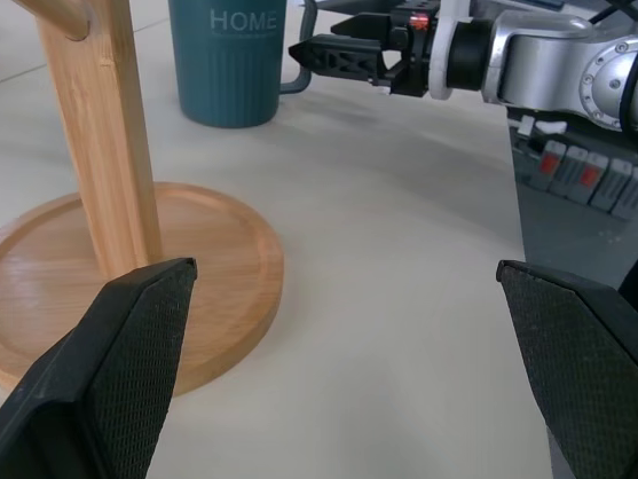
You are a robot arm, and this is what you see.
Could you estimate how far the spot at pixel 348,108 is from the camera? Roughly is fine.
Answer: about 0.39 m
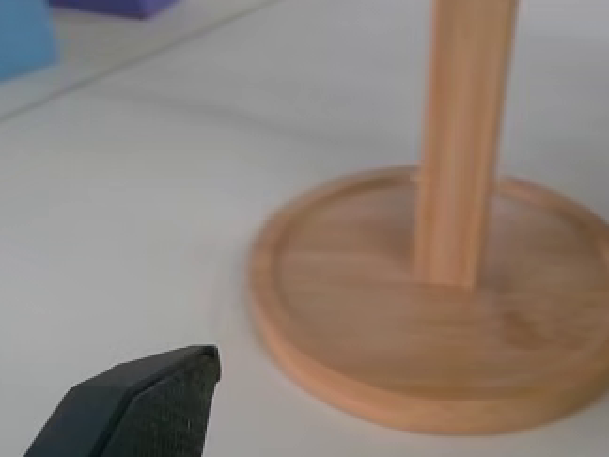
Could you estimate how far the spot at pixel 224,328 is from the camera? Roughly is fine.
Answer: about 0.23 m
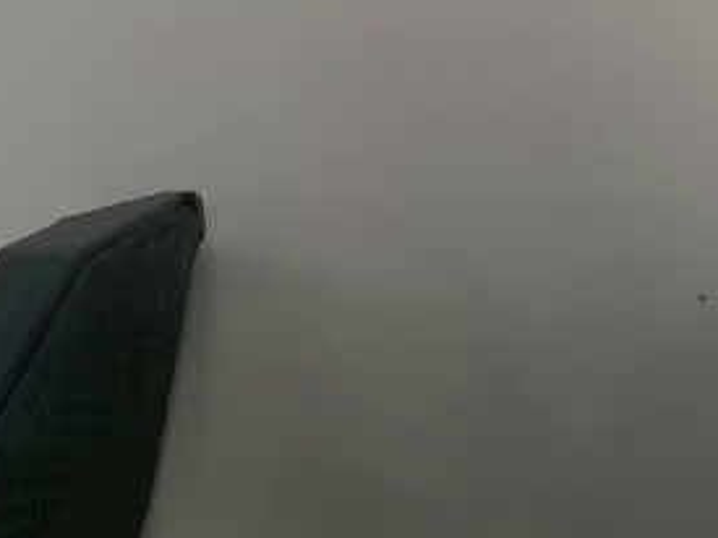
Could you estimate how far the spot at pixel 612,513 is from the camera? Roughly is fine.
Answer: about 0.09 m
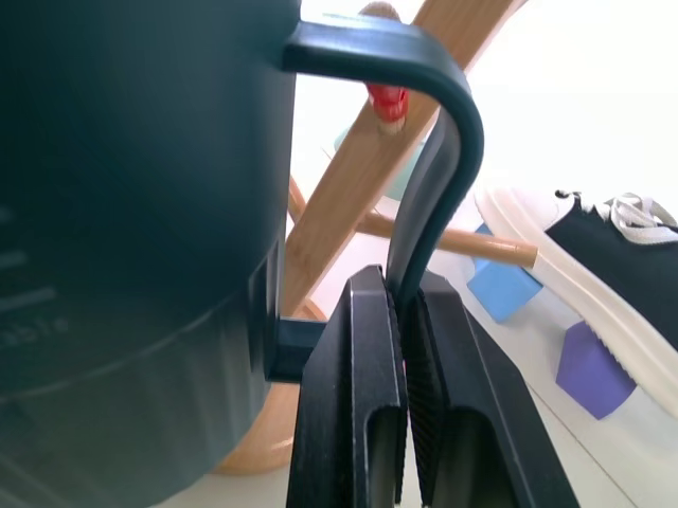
Could you estimate how far the spot at pixel 400,450 is from the camera? Roughly is fine.
Answer: about 0.06 m
